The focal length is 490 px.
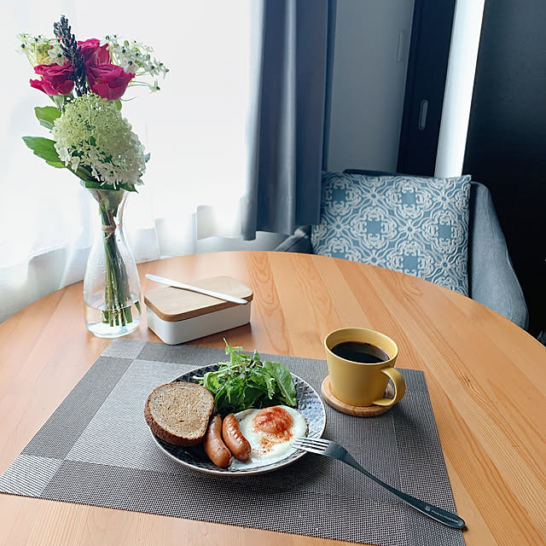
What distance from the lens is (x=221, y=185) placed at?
184 centimetres

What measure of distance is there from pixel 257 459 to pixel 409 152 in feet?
6.33

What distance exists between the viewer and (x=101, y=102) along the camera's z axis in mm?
809

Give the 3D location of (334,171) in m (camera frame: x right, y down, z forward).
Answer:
(0.29, -0.48, 2.33)

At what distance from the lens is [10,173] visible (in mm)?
1361

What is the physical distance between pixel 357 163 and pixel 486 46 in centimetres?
70

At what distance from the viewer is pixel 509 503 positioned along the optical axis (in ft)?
2.11

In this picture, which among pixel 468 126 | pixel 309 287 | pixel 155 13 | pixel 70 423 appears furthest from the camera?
pixel 468 126

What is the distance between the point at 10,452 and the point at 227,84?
1403 mm

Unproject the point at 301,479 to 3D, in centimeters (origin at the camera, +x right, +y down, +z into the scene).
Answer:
(4, 28, 66)

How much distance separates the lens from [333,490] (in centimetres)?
65

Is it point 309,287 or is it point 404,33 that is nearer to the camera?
point 309,287

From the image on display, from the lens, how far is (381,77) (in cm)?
220

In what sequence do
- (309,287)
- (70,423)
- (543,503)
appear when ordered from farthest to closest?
(309,287) > (70,423) > (543,503)

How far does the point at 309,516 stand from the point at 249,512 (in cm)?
7

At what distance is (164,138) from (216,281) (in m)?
0.78

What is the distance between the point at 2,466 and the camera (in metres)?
0.67

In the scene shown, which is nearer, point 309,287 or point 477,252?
point 309,287

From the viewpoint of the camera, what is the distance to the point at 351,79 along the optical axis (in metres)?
2.17

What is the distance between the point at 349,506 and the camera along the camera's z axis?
2.06 ft

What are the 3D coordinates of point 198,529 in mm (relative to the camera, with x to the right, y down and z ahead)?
(-90, 307, 593)

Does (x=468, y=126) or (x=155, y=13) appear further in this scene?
(x=468, y=126)

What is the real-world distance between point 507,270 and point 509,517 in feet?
3.14
